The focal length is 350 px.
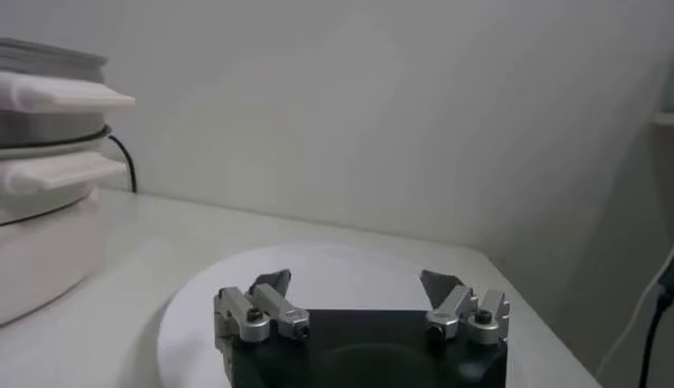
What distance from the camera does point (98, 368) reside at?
25.0 centimetres

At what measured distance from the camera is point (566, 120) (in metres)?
0.547

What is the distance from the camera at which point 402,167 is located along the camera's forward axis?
1.893 ft

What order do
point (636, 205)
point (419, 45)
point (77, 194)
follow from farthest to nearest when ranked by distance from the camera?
point (636, 205) > point (419, 45) > point (77, 194)

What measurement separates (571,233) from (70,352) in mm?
695

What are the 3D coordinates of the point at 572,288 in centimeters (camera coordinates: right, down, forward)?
(42.1, 16.4, 63.0)

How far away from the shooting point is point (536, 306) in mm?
644

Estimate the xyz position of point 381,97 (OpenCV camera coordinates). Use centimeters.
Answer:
(6.4, -15.7, 54.6)

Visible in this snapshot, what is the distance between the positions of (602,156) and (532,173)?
11.3 cm

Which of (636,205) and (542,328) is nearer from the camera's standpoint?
(542,328)

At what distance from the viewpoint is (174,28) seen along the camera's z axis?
0.540 metres

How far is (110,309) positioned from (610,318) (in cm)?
79.1

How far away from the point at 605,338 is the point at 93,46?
1.033 metres

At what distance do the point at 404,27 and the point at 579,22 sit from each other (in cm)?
25.3

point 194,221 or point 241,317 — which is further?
point 194,221

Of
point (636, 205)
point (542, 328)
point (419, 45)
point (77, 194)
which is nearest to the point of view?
point (77, 194)

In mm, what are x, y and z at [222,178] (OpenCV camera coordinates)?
(-202, -33, 595)

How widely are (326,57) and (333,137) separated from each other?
0.122 metres

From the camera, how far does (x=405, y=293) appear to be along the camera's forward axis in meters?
0.408

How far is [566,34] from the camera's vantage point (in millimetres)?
510

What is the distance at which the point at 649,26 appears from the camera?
504 millimetres

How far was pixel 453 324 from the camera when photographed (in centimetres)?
14.9

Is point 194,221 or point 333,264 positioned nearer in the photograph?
point 333,264
